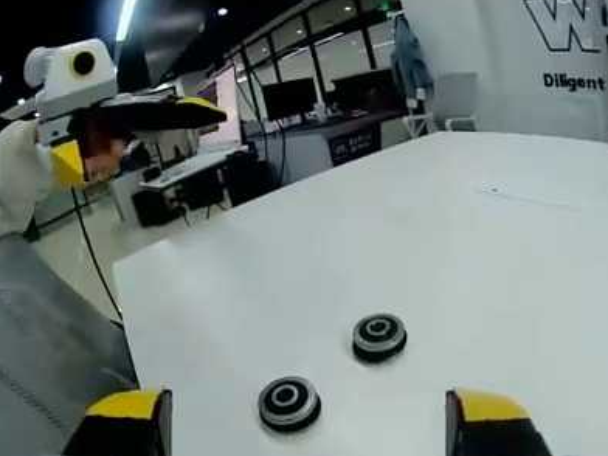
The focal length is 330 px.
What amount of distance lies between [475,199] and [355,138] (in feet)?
6.549

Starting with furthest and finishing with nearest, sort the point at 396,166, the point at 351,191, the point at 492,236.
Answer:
the point at 396,166 > the point at 351,191 > the point at 492,236

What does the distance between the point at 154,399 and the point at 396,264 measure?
11.90 inches

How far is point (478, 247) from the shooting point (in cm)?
35.4

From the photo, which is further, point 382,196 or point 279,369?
point 382,196

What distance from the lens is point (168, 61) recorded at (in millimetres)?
791

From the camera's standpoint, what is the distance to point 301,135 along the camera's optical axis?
7.723 feet

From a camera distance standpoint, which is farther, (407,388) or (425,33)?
(425,33)

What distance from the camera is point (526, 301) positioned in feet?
0.809

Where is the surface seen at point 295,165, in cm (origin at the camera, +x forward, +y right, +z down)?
(253.6, -6.5, -49.1)

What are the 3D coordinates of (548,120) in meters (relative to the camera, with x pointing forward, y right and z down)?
(0.883, 0.864, -0.391)

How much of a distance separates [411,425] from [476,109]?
245.2cm

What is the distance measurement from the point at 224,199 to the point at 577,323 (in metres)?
3.679

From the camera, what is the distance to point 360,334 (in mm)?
250

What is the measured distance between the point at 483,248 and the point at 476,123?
2.167 meters

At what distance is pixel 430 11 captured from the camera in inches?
80.83

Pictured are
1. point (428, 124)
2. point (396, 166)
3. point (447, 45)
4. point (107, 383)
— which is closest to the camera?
point (107, 383)

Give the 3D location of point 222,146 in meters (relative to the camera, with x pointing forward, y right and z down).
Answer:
(0.905, -0.233, -0.235)

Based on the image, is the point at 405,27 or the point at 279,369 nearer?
the point at 279,369

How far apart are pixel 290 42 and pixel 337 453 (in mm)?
5045

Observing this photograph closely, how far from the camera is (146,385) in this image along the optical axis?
26.0 cm

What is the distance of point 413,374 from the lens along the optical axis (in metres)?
0.217

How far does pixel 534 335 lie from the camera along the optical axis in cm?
20.8
